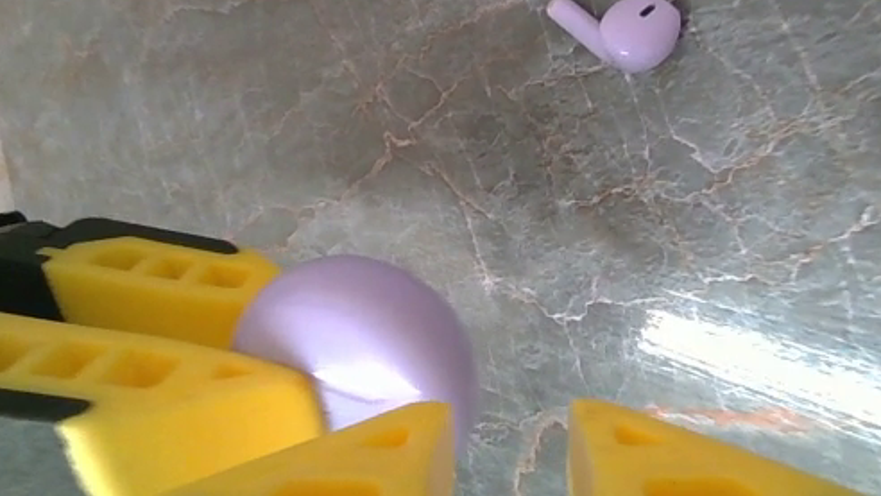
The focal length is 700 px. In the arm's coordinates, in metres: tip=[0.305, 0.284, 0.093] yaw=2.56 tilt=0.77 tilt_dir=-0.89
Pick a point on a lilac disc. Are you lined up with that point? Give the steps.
Lilac disc: pixel (351, 321)
Spot straight below the gripper: (750, 271)
Error right in the picture ≈ -0.042 m
Error up in the picture ≈ 0.000 m
Picture right, in the arm's axes = (cos(yaw), sin(yaw)) = (cos(2.56), sin(2.56)) = (-0.836, 0.549)
Picture up, in the arm's axes = (-sin(yaw), cos(yaw)) = (-0.549, -0.836)
Move = error right × picture right + error up × picture up = -0.042 × (-0.836, 0.549) + 0.000 × (-0.549, -0.836) = (0.035, -0.023) m
New position = tip + move = (0.305, 0.284) + (0.035, -0.023) = (0.340, 0.261) m
Distance to move = √(0.035² + (-0.023)²) = 0.042 m
Lined up (within 0.02 m)? 0.042 ≥ 0.02, so no
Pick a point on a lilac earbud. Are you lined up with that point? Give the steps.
Lilac earbud: pixel (634, 38)
Spot straight below the gripper: (750, 271)
Error right in the picture ≈ -0.023 m
Error up in the picture ≈ 0.047 m
Picture right, in the arm's axes = (cos(yaw), sin(yaw)) = (cos(2.56), sin(2.56)) = (-0.836, 0.549)
Picture up, in the arm's axes = (-sin(yaw), cos(yaw)) = (-0.549, -0.836)
Move = error right × picture right + error up × picture up = -0.023 × (-0.836, 0.549) + 0.047 × (-0.549, -0.836) = (-0.007, -0.052) m
New position = tip + move = (0.305, 0.284) + (-0.007, -0.052) = (0.298, 0.232) m
Distance to move = √((-0.007)² + (-0.052)²) = 0.052 m
Lined up (within 0.02 m)? 0.052 ≥ 0.02, so no
